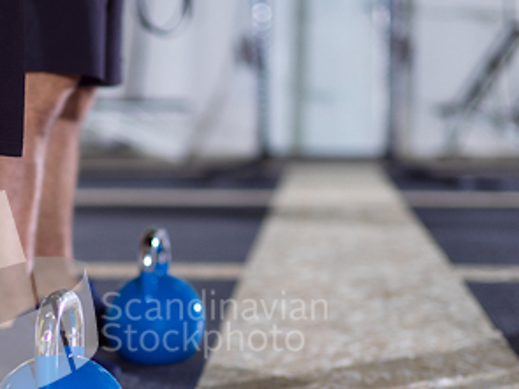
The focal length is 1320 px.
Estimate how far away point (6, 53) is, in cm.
197.0
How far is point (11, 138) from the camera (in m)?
1.984
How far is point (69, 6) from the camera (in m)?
2.424
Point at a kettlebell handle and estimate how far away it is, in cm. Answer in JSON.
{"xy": [60, 322], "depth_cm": 187.1}
